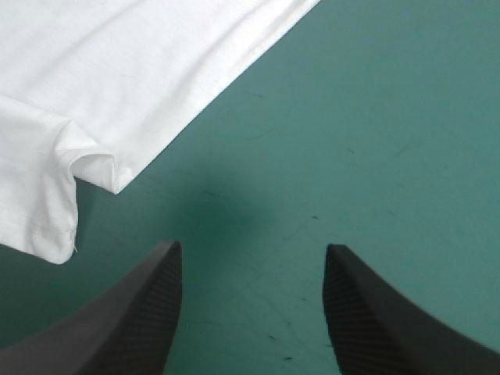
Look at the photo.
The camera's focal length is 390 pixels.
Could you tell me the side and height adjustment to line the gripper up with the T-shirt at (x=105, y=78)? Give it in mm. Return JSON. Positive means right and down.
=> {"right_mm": -102, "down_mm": -37}
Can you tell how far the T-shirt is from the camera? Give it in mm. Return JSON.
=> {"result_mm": 270}
